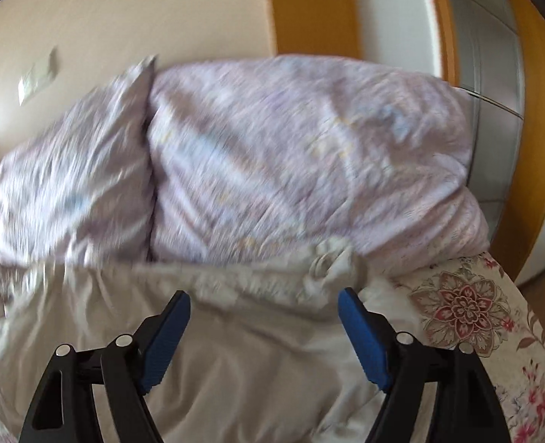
The estimated depth of the point at (211,32) from the camera is 315 mm.
distance from the point at (266,199) to the point at (228,167) is roughly 61 mm
The camera depth at the point at (262,233) is 299 mm.
In this image, the depth of the point at (417,301) is roughly 260 mm.
The point at (228,167) is at a depth of 276 mm.
From where the picture was taken, the point at (442,225) is about 277 mm away.
